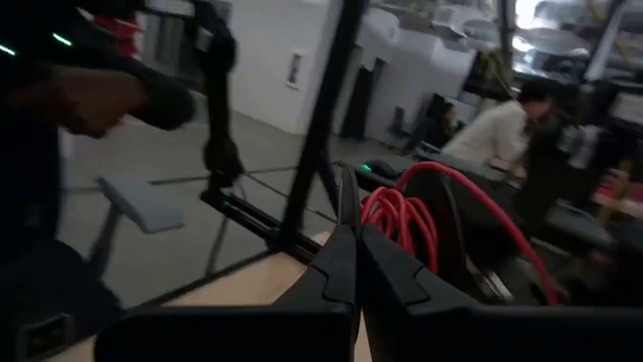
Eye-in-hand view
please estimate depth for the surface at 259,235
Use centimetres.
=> About 75.1 centimetres
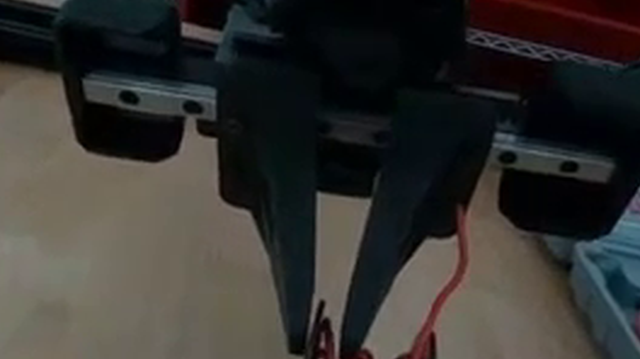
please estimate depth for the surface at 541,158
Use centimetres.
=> About 24.2 centimetres
